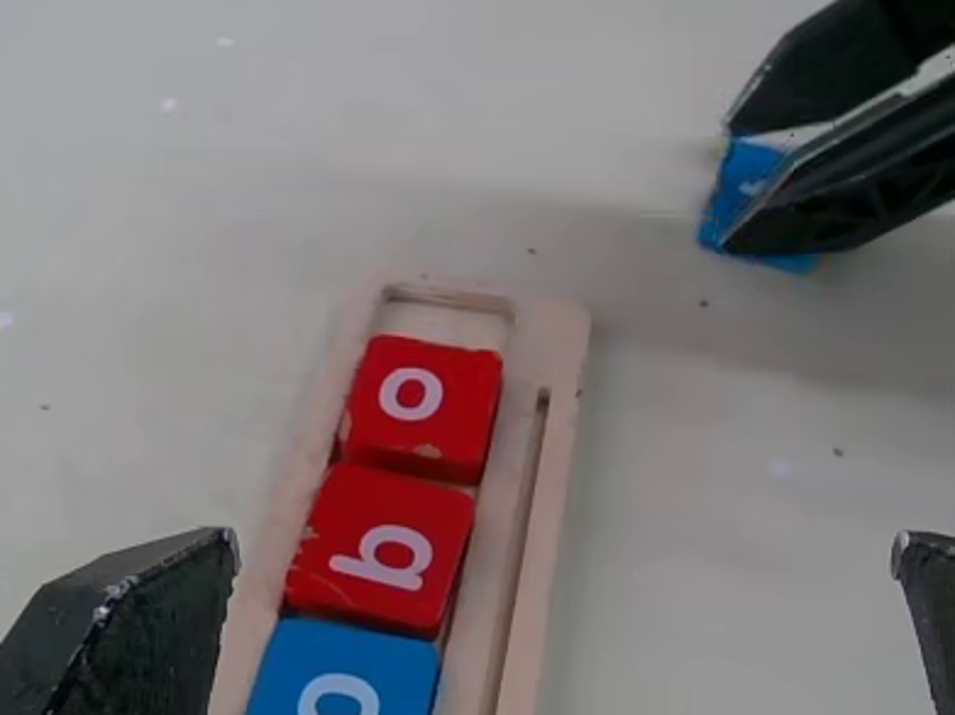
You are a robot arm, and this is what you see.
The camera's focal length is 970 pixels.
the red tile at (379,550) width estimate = 30 millimetres
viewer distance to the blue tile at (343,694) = 170 millimetres
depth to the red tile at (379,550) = 186 millimetres
